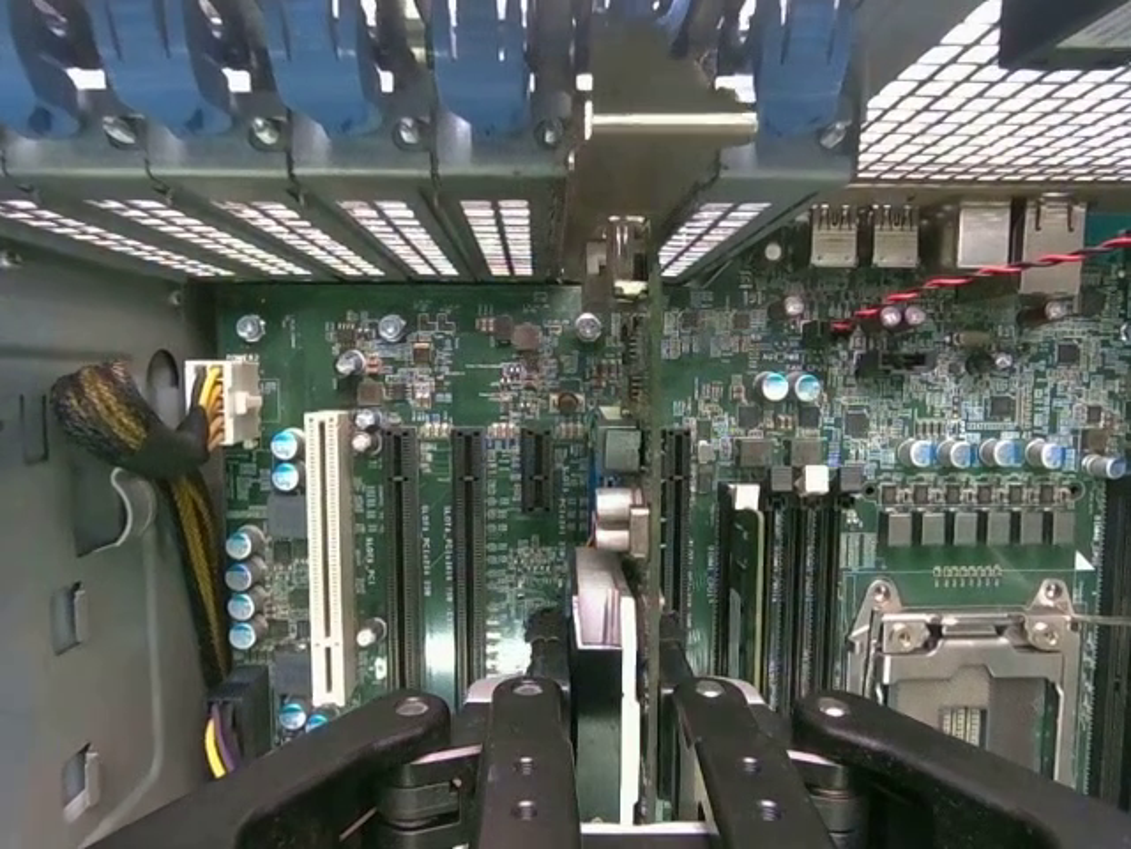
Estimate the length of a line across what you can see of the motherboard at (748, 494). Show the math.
Physical size ≈ 27.4 cm
Edges: (225, 463), (1104, 516)
Apparent size = √((1104 - 225)² + (516 - 463)²) = 881 px
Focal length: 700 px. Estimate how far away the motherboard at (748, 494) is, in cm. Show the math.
Depth = focal length · physical size / apparent size = 700 · 27.4 / 881 = 21.8 cm
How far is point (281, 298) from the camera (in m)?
0.205
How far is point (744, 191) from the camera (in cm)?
10.8
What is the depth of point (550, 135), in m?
0.099
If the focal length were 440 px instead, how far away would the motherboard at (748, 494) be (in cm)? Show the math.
Depth = focal length · physical size / apparent size = 440 · 27.4 / 881 = 13.7 cm
